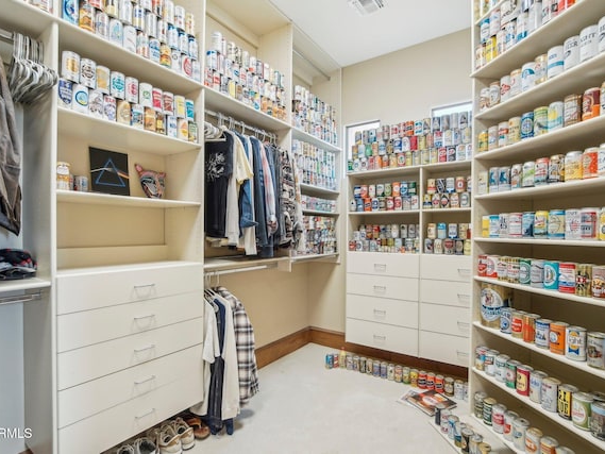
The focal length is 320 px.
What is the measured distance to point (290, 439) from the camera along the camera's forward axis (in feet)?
6.17

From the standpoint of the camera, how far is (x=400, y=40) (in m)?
3.09

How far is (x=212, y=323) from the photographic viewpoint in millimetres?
1906

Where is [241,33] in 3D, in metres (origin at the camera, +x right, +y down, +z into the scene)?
(-0.52, -1.65, 2.76)

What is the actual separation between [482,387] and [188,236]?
2019 mm

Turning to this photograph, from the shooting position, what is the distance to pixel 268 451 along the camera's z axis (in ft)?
5.80

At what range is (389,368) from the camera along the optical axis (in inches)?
108

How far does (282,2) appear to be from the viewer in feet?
8.34

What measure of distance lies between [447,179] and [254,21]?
2095 mm

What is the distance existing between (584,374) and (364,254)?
5.39 ft

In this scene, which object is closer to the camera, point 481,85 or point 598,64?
point 598,64

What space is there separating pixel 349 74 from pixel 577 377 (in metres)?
3.21

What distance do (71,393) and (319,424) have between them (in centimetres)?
140

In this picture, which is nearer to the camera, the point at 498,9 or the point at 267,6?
the point at 498,9

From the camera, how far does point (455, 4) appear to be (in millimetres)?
2590

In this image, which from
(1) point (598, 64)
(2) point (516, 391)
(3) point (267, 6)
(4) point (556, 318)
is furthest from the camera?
(3) point (267, 6)

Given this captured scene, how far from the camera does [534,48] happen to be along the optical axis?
1661mm

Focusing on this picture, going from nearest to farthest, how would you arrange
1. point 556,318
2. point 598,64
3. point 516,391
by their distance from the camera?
1. point 598,64
2. point 516,391
3. point 556,318

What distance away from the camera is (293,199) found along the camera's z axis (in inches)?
99.5

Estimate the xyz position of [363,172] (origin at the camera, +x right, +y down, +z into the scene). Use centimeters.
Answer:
(58, -52, 310)

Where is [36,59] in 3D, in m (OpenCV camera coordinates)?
(-1.14, -0.72, 1.36)

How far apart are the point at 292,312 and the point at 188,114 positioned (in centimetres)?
226
